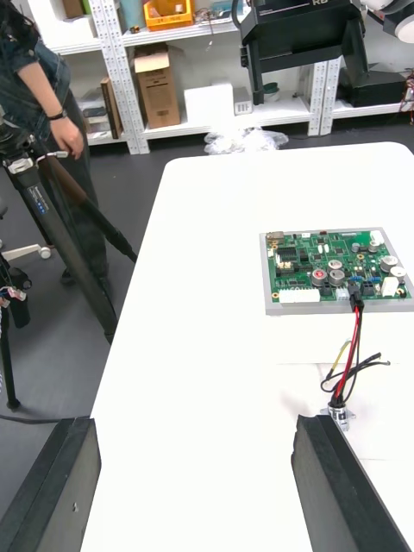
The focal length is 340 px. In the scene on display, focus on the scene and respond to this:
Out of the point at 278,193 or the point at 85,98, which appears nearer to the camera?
the point at 278,193

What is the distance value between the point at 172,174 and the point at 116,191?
1303 millimetres

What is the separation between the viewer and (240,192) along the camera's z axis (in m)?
0.958

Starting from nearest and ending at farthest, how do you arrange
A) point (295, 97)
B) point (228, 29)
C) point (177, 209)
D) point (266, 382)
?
point (266, 382), point (177, 209), point (228, 29), point (295, 97)

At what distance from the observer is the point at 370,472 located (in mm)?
438

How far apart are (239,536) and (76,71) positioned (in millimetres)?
3094

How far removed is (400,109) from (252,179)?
221.4cm

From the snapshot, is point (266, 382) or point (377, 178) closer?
point (266, 382)

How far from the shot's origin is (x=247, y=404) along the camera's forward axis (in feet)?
1.713

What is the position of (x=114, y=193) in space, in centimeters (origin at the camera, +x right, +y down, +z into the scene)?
(-59.6, -53.9, 224.2)

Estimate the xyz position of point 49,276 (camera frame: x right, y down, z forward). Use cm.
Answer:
(-86.6, 0.9, 189.0)

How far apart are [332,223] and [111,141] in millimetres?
2222

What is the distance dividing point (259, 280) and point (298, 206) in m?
0.286

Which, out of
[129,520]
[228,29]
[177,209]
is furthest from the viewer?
[228,29]

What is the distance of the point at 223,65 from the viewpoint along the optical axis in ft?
8.415

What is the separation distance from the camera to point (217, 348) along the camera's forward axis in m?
0.599

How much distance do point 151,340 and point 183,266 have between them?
19.9 centimetres

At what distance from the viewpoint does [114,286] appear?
66.54 inches

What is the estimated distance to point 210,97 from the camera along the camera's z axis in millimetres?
2475

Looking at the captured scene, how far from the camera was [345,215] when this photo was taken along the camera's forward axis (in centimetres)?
83.5

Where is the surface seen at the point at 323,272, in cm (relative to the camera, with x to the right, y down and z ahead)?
(16.5, -0.3, 46.6)

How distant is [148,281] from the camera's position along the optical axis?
2.426ft

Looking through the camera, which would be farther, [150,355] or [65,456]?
[150,355]
